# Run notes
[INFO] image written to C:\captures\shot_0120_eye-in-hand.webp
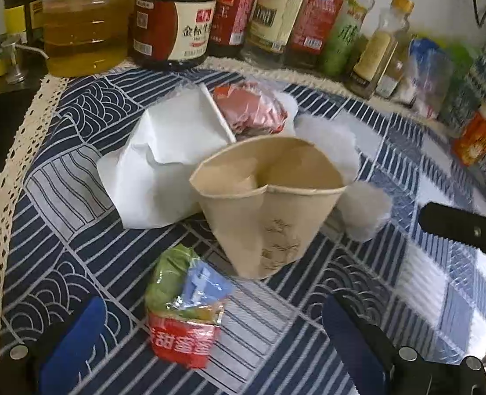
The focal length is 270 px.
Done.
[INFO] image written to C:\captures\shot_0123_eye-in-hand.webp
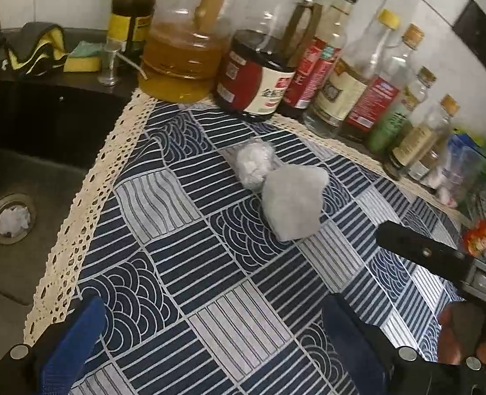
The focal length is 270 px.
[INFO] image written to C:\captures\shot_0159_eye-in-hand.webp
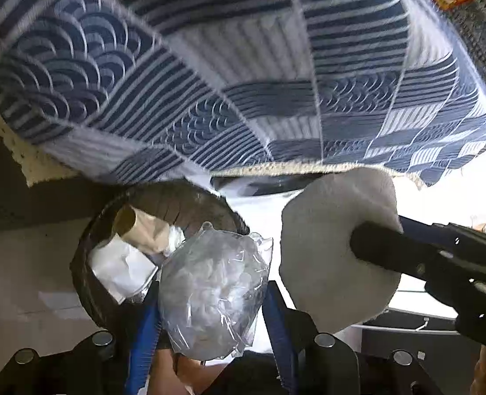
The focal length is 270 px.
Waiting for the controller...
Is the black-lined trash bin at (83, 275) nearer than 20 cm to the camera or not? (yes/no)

No

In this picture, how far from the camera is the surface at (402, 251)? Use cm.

It's roughly 10.8 cm from the lens.

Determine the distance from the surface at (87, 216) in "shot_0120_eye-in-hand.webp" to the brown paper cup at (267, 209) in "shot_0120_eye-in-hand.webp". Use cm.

About 12.9 cm apart.

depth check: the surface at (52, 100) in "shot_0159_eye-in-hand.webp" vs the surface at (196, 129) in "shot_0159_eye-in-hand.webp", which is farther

The more distant is the surface at (196, 129) in "shot_0159_eye-in-hand.webp".

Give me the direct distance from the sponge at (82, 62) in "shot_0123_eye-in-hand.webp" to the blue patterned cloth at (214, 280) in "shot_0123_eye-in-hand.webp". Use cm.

Best guess: 38.5 cm.

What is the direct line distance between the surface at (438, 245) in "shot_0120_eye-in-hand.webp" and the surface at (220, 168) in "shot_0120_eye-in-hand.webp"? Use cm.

Roughly 29.2 cm in a straight line.

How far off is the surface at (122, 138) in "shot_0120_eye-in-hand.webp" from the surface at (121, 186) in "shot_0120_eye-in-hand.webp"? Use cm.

10.0 cm

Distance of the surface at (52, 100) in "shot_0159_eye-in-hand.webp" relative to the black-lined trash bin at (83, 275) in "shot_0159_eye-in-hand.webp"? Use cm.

approx 24.3 cm

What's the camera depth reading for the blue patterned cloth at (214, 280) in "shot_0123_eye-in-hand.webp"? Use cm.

Maybe 24.3 cm.

